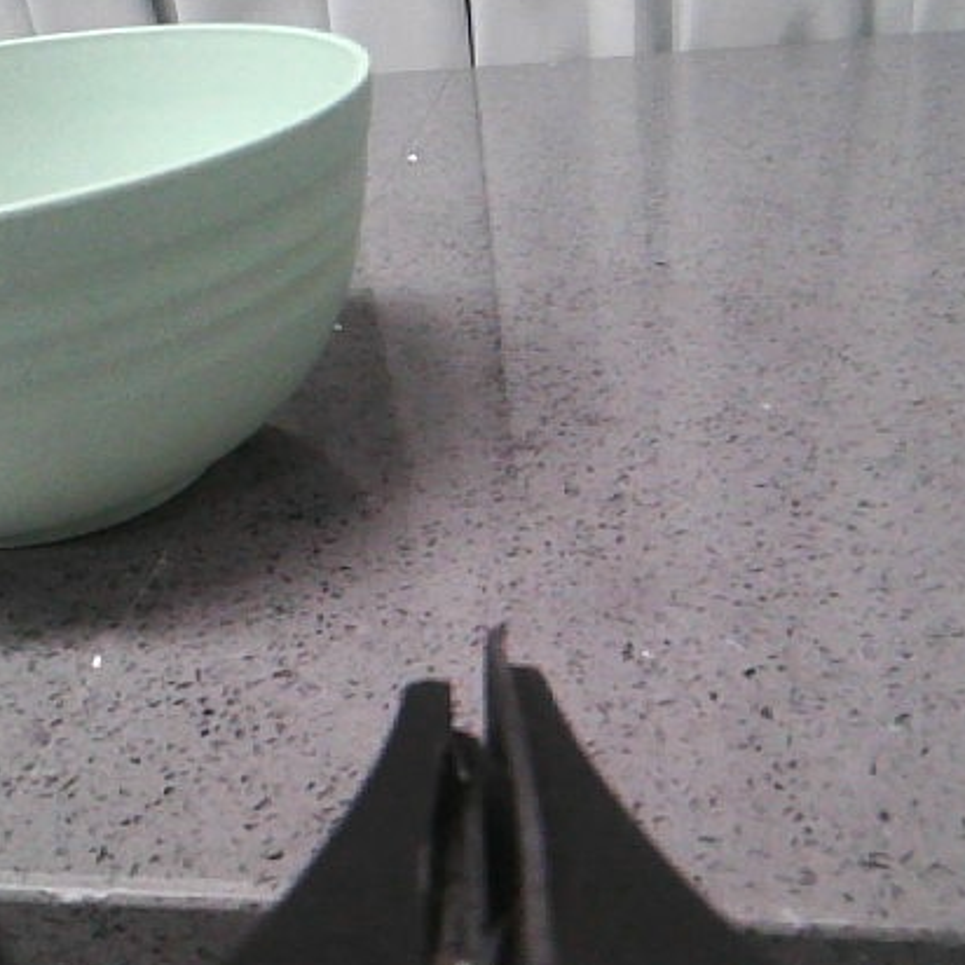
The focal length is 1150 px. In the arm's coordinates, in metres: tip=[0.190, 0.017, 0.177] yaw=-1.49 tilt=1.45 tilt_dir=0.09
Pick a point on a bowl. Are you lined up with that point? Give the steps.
Bowl: at (22, 291)
Spot straight below the gripper: below the picture
Offset right in the picture ≈ -0.079 m
Offset up in the picture ≈ 0.108 m
Picture right, in the arm's axes = (cos(yaw), sin(yaw)) = (cos(-1.49), sin(-1.49)) = (0.081, -0.997)
Picture up, in the arm's axes = (-sin(yaw), cos(yaw)) = (0.997, 0.081)
Move = offset right · picture right + offset up · picture up = -0.079 · (0.081, -0.997) + 0.108 · (0.997, 0.081) = (0.101, 0.088) m
Goal = tip + move = (0.190, 0.017) + (0.101, 0.088) = (0.291, 0.105) m
Length of the move = √(0.101² + 0.088²) = 0.134 m
Lined up (within 0.02 m)? 0.134 ≥ 0.02, so no
